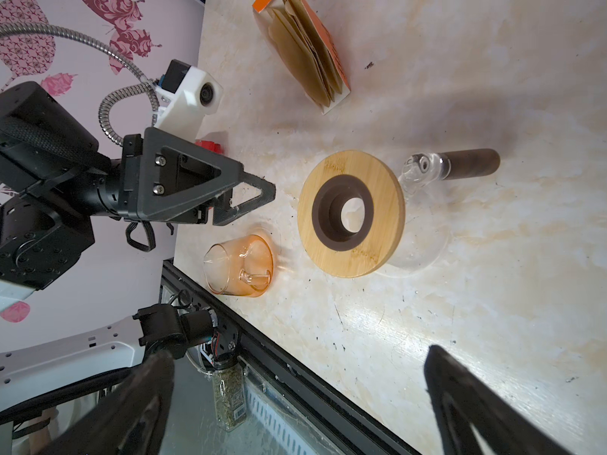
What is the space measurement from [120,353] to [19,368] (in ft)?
0.35

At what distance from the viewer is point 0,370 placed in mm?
320

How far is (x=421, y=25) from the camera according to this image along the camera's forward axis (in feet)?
0.96

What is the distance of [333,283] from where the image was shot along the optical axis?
1.195 feet

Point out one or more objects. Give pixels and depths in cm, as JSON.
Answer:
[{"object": "orange-and-white packet", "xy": [332, 55], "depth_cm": 32.5}, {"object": "tan paper coffee filters", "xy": [299, 47], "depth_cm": 32.3}]

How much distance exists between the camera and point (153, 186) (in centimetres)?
18.9

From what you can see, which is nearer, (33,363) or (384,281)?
(384,281)

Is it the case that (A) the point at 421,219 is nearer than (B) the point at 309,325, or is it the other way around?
(A) the point at 421,219

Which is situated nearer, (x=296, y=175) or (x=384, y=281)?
(x=384, y=281)

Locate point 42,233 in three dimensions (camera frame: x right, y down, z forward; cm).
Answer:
(-23.0, 0.5, 22.0)

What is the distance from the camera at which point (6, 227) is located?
0.713 feet

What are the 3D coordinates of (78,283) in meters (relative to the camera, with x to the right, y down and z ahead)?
(-0.558, 0.130, 0.627)

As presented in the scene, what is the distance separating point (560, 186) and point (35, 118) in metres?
0.42

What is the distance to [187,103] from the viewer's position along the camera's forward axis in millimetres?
238

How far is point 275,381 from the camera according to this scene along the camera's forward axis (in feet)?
1.42

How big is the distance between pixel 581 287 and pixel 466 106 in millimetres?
179

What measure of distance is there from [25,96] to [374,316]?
1.254ft

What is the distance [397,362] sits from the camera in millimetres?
304
